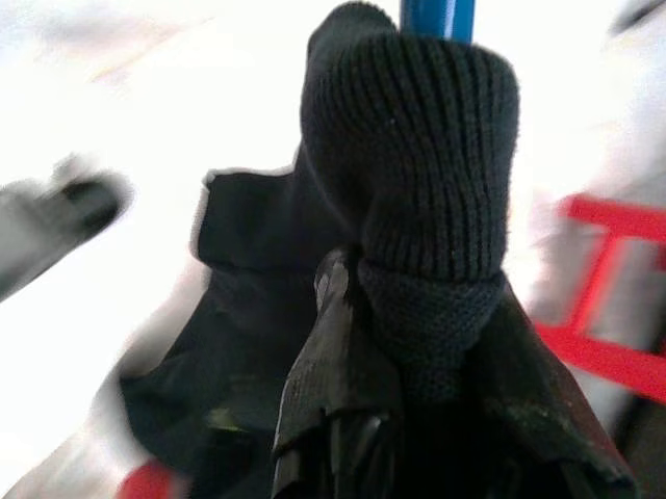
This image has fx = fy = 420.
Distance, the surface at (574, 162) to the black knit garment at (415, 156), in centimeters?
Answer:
95.6 cm
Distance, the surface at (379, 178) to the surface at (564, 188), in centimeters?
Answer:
94.3 cm
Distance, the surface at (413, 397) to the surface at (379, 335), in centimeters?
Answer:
1.0 cm
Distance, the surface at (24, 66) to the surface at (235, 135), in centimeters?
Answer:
26.6 cm
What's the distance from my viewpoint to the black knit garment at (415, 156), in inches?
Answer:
2.2 in
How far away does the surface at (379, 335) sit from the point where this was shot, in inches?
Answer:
2.5 in
